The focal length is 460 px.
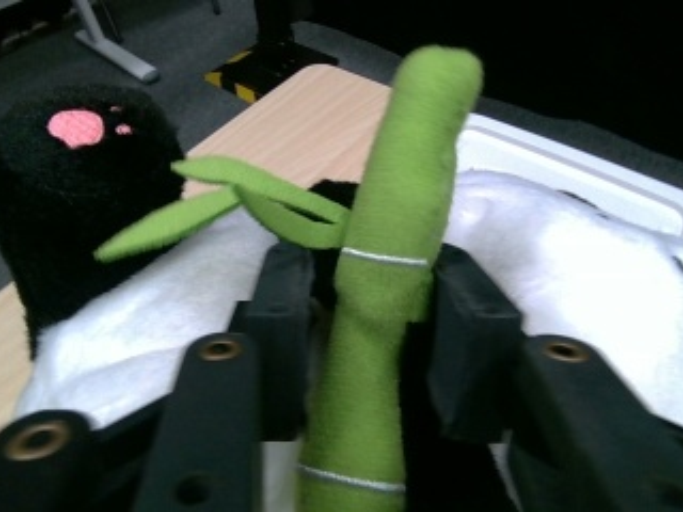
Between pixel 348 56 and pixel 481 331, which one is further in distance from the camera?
pixel 348 56

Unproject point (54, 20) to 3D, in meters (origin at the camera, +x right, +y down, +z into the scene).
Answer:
(-1.224, -1.005, 1.913)

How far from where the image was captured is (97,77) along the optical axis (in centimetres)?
165.2

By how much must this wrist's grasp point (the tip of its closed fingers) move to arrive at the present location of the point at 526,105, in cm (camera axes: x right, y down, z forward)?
(48.9, -41.2, 114.5)

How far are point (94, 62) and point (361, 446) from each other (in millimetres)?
2040

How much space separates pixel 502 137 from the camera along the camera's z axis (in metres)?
0.43

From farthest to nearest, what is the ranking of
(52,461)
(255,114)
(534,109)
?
(534,109)
(255,114)
(52,461)

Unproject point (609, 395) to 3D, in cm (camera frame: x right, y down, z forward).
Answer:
(3.5, 1.8, 6.1)

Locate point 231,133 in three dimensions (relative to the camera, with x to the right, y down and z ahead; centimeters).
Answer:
(-11.0, -12.2, 45.7)

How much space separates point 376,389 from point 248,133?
1.337ft

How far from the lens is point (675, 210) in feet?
1.22

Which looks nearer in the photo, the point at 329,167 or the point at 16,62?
the point at 329,167

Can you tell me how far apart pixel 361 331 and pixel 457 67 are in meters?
0.05

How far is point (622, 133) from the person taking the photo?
1.14 m

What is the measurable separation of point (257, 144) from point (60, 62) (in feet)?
5.71

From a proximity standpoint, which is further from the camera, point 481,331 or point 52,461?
point 481,331

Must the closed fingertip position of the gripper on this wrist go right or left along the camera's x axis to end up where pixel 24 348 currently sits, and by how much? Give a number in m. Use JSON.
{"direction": "left", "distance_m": 0.231}

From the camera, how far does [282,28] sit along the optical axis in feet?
5.12

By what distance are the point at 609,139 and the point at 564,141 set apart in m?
0.12

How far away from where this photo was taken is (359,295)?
0.295 ft

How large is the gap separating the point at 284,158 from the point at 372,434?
14.60 inches

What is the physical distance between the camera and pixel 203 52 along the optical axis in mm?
1785

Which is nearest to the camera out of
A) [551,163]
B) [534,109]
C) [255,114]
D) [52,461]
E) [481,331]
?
[52,461]

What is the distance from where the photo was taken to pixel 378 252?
3.47 inches

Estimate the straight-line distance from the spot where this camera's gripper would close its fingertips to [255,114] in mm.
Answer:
405

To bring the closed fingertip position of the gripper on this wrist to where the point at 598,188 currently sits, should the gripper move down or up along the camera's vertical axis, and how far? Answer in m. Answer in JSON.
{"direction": "up", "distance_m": 0.064}

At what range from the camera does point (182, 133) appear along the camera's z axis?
1.48m
